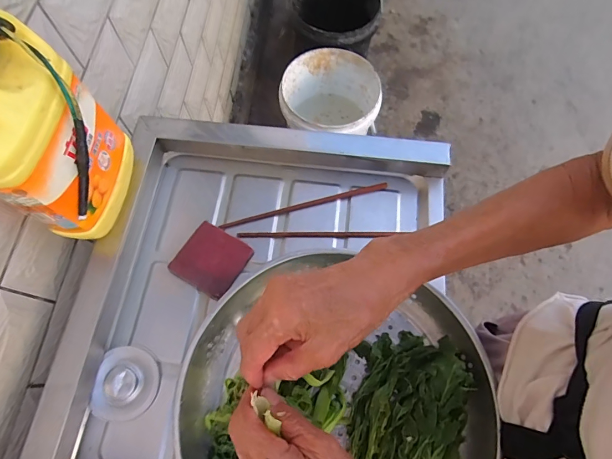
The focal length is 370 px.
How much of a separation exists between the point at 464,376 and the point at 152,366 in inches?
14.46

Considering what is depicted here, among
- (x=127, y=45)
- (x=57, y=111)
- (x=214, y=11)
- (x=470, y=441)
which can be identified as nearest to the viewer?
(x=57, y=111)

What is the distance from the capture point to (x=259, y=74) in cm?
155.2

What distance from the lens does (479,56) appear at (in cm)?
163.2

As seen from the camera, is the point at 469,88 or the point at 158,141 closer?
the point at 158,141

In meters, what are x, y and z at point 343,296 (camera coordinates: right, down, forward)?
(0.024, 0.042, 0.232)

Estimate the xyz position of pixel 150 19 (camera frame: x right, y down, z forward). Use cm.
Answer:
(-28.3, -38.2, 67.8)

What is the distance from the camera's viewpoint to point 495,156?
1417 millimetres

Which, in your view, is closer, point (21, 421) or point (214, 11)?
point (21, 421)

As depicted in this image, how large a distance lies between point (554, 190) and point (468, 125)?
1.358 meters

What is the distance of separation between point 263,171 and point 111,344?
12.21 inches

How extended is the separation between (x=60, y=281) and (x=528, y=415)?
22.28 inches

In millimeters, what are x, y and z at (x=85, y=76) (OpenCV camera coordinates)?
(-309, -214, 523)

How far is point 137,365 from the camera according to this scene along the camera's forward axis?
46.5 centimetres

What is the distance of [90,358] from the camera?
0.457 meters

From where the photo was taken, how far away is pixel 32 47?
1.079ft

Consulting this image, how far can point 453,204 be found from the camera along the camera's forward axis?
1.334 m

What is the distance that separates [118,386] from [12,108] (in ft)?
1.042

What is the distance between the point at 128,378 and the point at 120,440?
2.69 inches

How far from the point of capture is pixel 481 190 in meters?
1.374

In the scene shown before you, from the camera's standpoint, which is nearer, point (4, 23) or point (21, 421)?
point (4, 23)

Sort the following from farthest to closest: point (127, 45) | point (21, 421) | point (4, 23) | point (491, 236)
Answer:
1. point (127, 45)
2. point (21, 421)
3. point (4, 23)
4. point (491, 236)

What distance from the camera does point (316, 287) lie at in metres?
0.235
